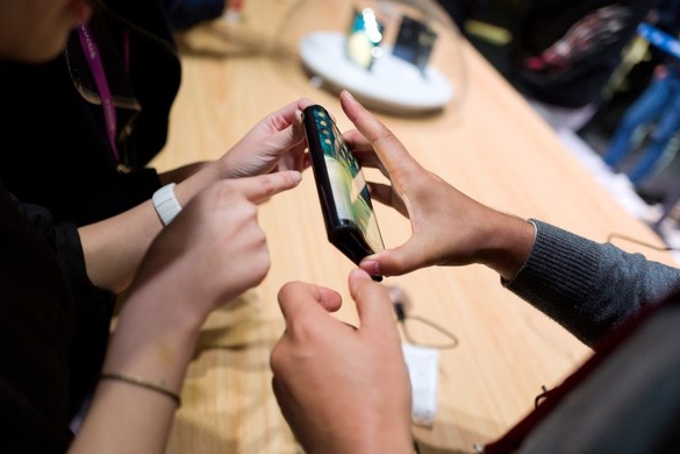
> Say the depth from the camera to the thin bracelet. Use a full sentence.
Seen from the camera, the thin bracelet lies at a depth of 0.422 m.
